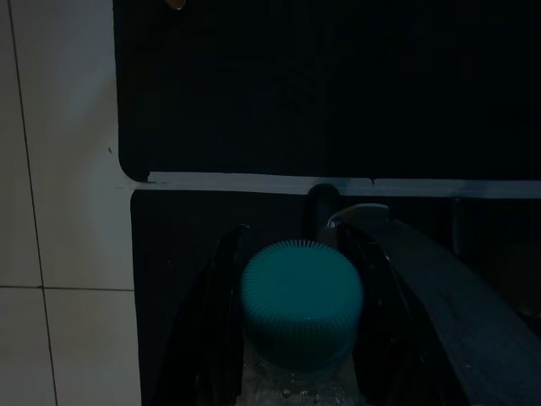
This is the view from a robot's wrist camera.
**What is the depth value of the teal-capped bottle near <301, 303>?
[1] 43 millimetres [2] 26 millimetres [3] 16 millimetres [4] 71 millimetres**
4

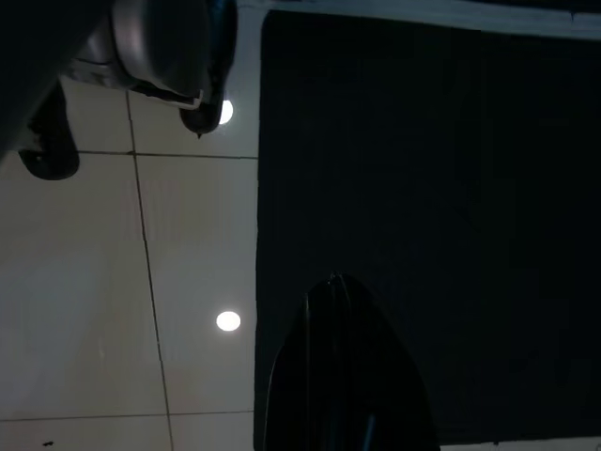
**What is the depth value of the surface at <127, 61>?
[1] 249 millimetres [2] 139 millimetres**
1

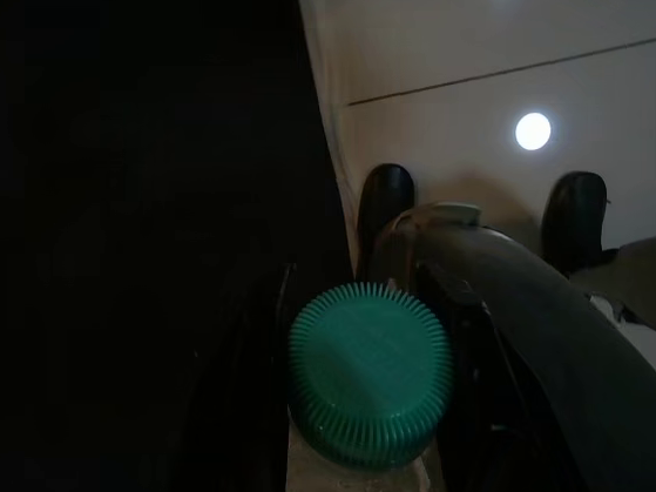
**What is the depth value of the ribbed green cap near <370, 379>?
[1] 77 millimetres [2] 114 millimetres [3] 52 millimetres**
1

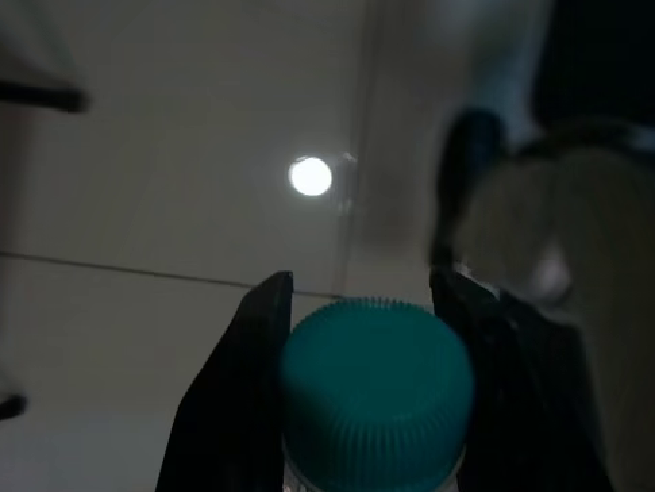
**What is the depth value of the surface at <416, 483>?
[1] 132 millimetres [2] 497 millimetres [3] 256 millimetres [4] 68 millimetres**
4

